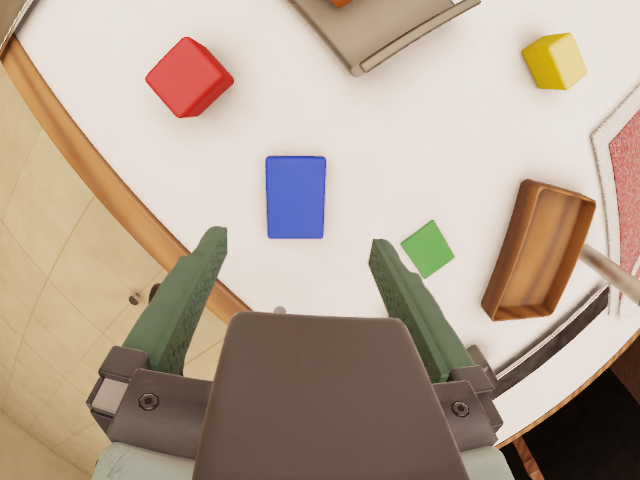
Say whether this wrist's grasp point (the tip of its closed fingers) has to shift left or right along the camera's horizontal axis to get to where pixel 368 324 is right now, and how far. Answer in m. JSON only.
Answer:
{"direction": "right", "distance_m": 0.020}

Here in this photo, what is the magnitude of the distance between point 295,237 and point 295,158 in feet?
0.249

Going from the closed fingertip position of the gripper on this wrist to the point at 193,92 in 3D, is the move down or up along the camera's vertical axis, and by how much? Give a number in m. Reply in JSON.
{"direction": "up", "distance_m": 0.113}

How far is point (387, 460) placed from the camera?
2.6 cm

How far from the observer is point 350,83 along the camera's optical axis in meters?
0.243

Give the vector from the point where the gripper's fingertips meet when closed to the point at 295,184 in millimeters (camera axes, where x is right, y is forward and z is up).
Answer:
(-11, 99, 53)

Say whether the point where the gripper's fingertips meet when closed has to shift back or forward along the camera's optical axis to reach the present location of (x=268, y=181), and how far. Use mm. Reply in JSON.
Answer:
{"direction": "forward", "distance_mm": 96}

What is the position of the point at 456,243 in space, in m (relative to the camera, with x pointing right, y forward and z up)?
(0.155, 0.318, -0.004)

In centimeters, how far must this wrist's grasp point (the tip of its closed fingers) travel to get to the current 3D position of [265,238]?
13.9

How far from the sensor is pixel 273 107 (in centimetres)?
24.8

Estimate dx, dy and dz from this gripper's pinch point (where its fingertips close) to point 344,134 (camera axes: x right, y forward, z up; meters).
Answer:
(0.034, 0.094, 0.100)

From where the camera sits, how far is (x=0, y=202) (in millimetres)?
966

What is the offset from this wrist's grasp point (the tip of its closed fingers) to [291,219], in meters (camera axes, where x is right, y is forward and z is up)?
(-0.015, 0.113, 0.023)

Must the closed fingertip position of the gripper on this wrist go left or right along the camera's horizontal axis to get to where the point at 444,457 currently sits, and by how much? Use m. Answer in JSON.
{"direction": "right", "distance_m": 0.026}

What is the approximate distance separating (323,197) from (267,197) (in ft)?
0.168

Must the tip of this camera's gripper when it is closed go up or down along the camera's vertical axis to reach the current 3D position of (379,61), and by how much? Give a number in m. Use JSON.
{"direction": "up", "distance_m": 0.134}

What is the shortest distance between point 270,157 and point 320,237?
3.53 inches

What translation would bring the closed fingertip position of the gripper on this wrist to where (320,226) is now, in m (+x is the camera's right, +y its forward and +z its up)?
(0.012, 0.118, 0.016)

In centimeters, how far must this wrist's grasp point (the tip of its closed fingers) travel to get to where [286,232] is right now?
12.0

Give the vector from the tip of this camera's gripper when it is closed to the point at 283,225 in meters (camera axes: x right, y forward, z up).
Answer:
(-0.023, 0.115, 0.017)
